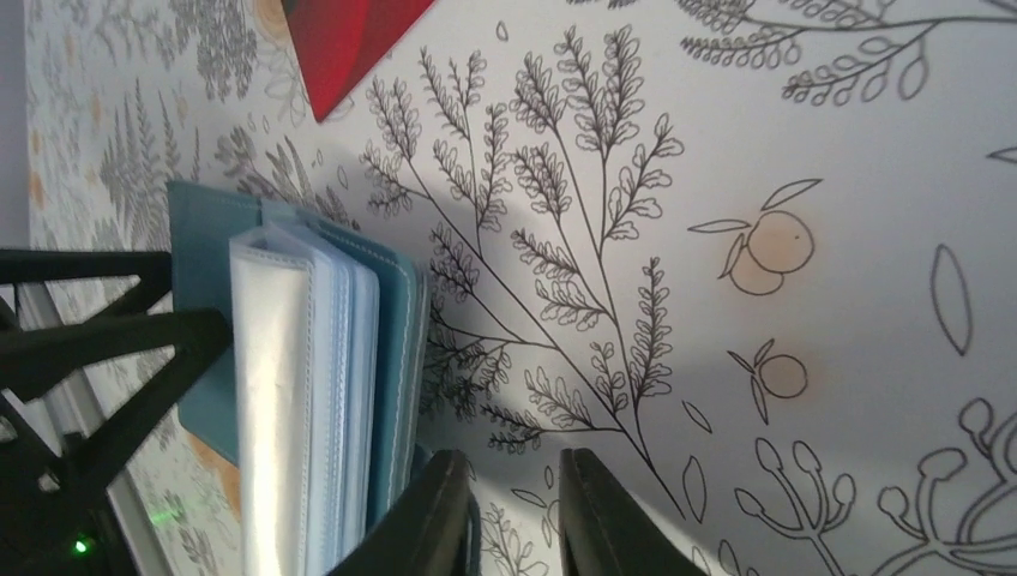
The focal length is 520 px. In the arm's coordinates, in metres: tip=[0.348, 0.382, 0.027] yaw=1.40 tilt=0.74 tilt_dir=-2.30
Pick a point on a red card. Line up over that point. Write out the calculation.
Red card: pixel (344, 30)
Going straight down, the gripper lands at: (564, 451)
Gap right in the image ≈ -0.066 m
Gap up in the image ≈ 0.101 m
Image right, in the arm's axes = (cos(yaw), sin(yaw)) = (cos(1.40), sin(1.40)) = (0.170, 0.985)
Image up, in the arm's axes = (-sin(yaw), cos(yaw)) = (-0.985, 0.170)
Move = gap right × image right + gap up × image up = -0.066 × (0.170, 0.985) + 0.101 × (-0.985, 0.170) = (-0.111, -0.048) m
New position = tip + move = (0.348, 0.382) + (-0.111, -0.048) = (0.237, 0.334) m
Length of the move = √((-0.111)² + (-0.048)²) = 0.121 m
Lined up before moving (within 0.02 m)? 0.121 ≥ 0.02, so no
